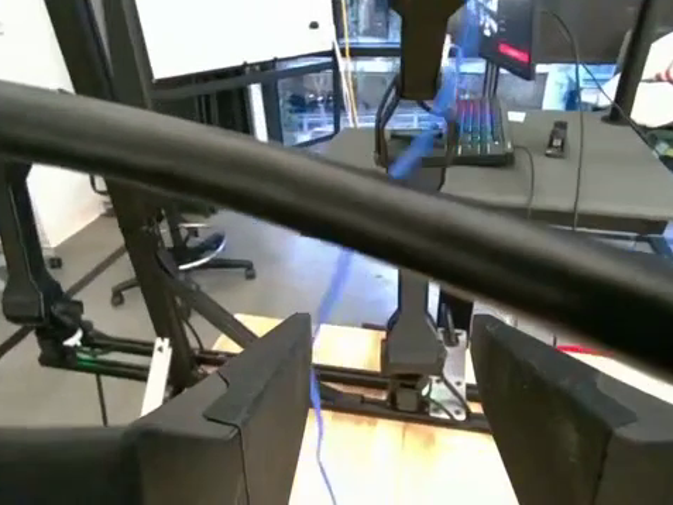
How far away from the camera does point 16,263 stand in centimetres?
70.7

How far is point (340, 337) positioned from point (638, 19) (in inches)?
39.12

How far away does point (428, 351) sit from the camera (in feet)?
1.965

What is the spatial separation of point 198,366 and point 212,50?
225.9 cm

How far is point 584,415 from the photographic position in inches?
2.44

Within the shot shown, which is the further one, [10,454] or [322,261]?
[322,261]

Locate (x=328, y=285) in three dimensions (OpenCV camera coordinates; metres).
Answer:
(-0.039, 0.164, 2.247)

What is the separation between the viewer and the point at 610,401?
63 mm

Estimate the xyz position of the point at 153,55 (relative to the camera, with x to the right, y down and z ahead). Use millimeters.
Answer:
(-945, -1015, 2374)

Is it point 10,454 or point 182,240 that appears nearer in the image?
point 10,454

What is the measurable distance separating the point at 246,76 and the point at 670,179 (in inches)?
95.66

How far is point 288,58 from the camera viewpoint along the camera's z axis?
2.852 meters

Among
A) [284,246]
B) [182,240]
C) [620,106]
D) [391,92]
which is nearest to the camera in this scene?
[391,92]

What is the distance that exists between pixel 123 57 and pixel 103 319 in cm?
130.7

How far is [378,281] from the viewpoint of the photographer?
2.272 metres

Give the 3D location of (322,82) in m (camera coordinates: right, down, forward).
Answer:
(-0.097, -1.192, 3.207)

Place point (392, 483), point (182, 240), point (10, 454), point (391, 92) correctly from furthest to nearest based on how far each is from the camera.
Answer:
point (182, 240)
point (392, 483)
point (391, 92)
point (10, 454)

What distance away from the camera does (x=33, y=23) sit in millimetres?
2424

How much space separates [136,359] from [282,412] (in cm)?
82.6

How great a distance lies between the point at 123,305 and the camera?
7.215ft

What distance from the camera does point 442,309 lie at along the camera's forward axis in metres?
0.825

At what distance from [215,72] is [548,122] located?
2065mm

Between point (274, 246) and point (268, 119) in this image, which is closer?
point (274, 246)
